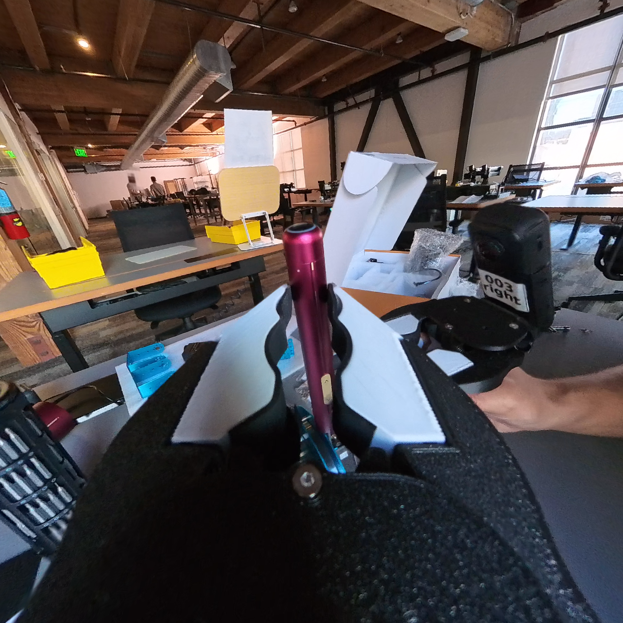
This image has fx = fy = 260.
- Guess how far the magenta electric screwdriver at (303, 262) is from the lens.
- 5.1 in.
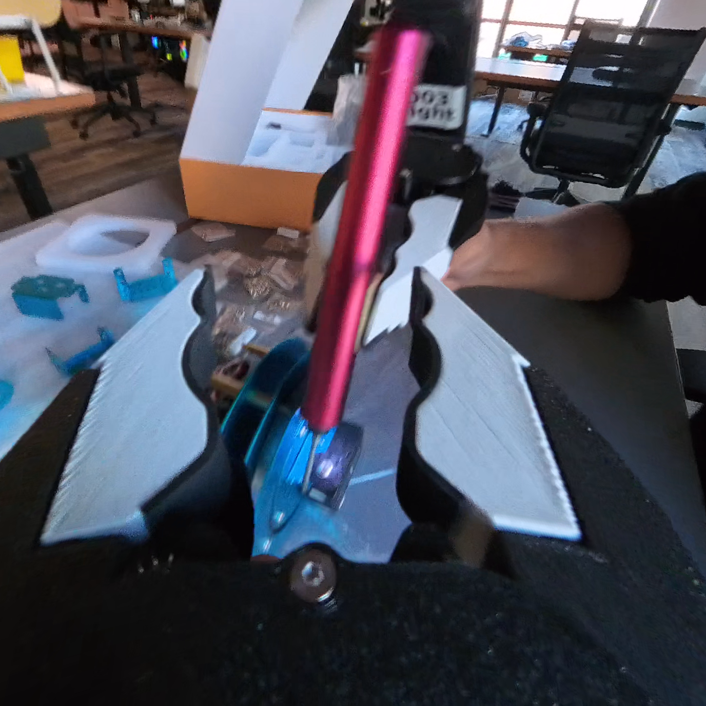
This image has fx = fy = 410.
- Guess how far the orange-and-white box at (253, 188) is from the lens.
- 20.2 in.
